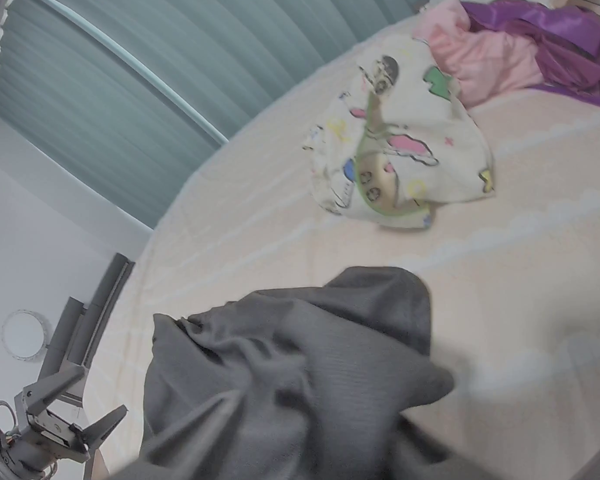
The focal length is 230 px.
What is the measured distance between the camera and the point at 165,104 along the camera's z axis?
133.8 centimetres

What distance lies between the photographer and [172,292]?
1.339 feet

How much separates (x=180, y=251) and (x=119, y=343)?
0.36 meters

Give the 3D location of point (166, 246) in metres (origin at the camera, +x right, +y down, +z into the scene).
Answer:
(-0.448, 0.012, 0.688)

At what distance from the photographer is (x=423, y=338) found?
108 mm

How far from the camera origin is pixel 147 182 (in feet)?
6.09

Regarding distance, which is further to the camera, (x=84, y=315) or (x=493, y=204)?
(x=84, y=315)

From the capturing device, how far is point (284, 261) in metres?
0.23

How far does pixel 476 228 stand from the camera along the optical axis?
5.01 inches

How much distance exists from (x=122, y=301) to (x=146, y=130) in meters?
1.38

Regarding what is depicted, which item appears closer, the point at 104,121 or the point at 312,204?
the point at 312,204

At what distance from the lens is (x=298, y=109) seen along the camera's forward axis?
0.60 meters

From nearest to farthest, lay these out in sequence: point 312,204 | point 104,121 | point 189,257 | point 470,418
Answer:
point 470,418 → point 312,204 → point 189,257 → point 104,121

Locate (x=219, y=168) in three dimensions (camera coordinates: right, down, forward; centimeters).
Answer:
(-30.6, -28.3, 83.9)

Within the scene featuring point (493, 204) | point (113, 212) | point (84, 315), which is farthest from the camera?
point (113, 212)

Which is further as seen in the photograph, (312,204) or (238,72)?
(238,72)

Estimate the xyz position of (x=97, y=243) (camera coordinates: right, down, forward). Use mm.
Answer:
(-2105, -45, 1857)

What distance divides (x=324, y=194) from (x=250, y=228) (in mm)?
155

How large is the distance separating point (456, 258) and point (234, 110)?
1.62 meters

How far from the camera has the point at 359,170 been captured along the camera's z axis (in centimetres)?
13.5

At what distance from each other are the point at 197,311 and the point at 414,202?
11.72 inches

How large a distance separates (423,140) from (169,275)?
1.793 feet

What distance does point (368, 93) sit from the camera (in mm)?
166
